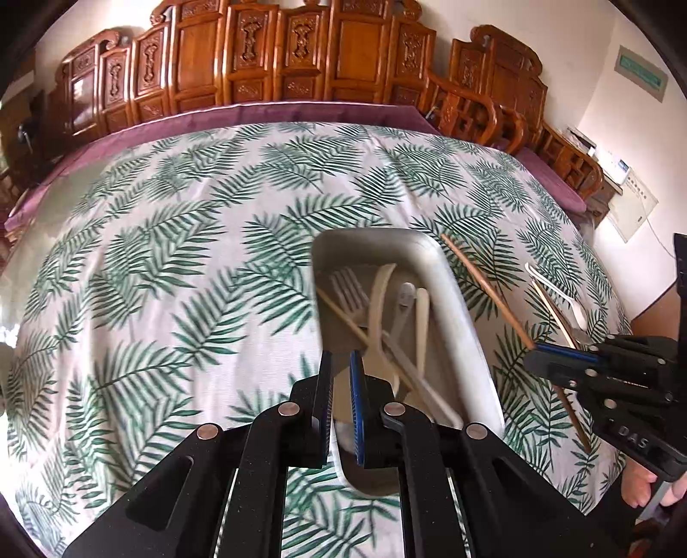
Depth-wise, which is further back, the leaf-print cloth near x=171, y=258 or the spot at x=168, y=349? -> The leaf-print cloth near x=171, y=258.
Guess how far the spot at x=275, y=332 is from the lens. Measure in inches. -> 8.9 inches.
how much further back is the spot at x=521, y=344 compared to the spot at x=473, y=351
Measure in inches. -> 2.6 inches.
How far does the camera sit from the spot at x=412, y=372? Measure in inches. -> 8.1 inches.
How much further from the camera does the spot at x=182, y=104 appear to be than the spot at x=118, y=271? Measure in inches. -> 21.8 inches.
